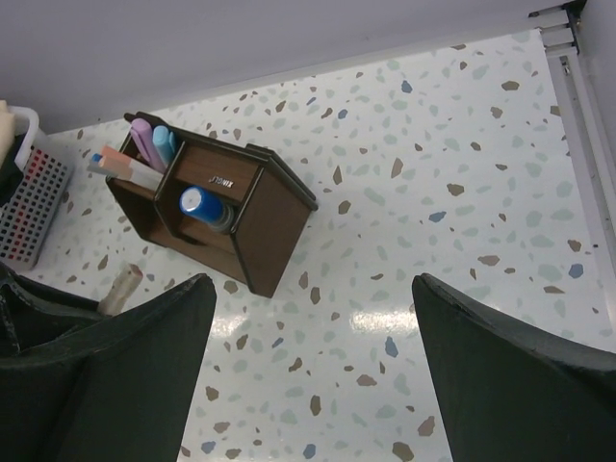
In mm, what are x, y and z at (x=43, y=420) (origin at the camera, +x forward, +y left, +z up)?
(60, 43, -29)

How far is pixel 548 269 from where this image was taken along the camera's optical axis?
0.384m

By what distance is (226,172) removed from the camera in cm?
37.4

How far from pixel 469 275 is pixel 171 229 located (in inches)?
12.87

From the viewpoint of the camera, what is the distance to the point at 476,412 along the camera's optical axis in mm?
94

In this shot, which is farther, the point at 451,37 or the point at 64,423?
the point at 451,37

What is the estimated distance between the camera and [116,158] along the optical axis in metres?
0.404

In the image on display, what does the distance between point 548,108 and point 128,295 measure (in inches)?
19.43

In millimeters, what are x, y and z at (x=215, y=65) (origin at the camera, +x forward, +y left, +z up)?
(574, 153, 261)

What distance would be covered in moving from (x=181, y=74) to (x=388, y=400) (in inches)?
21.62

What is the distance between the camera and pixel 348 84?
522 mm

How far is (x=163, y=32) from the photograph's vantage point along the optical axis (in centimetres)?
51.4

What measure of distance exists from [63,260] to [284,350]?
393mm

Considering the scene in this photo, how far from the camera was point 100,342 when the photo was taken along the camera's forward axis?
0.082 metres

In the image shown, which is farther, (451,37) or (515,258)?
(451,37)

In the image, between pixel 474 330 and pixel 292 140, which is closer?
pixel 474 330

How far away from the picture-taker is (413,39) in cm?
51.5
